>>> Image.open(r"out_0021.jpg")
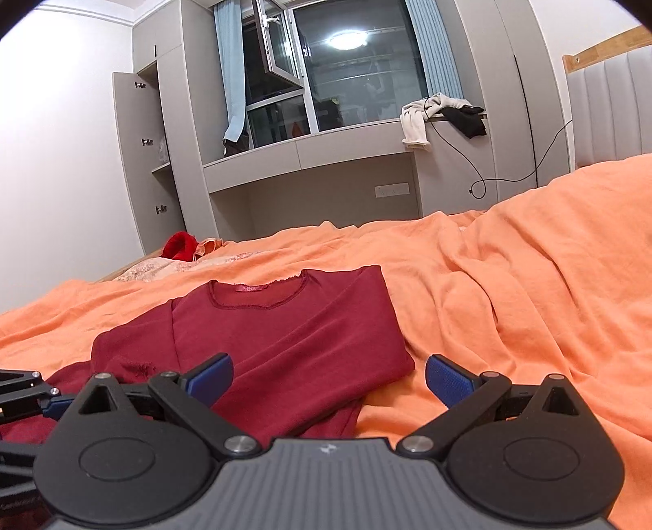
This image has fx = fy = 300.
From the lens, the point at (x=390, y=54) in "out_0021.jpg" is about 2.0 m away.
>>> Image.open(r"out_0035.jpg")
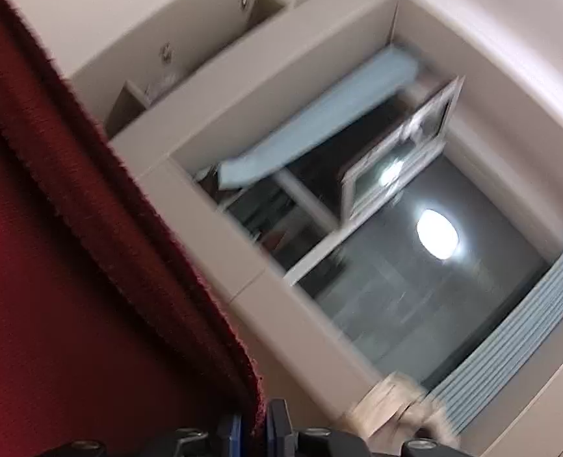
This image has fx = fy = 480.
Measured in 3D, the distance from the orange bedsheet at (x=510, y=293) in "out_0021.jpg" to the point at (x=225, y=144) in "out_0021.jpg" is 2.1 m.
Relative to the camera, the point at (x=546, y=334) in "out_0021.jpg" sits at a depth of 0.2 m.
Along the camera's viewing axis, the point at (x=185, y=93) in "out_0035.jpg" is 2.2 m out.
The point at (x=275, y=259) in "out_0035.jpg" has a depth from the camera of 2.7 m.
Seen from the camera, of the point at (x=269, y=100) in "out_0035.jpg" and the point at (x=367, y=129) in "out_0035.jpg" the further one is the point at (x=367, y=129) in "out_0035.jpg".
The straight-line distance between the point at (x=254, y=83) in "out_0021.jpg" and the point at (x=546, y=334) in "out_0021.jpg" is 2.7 m.
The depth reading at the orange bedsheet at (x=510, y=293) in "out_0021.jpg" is 0.3 m.
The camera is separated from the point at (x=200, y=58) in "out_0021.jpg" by 1.7 m.
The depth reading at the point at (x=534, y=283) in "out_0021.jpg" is 0.3 m.
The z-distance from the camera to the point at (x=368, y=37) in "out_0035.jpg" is 2.5 m.
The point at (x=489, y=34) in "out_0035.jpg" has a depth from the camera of 2.3 m.
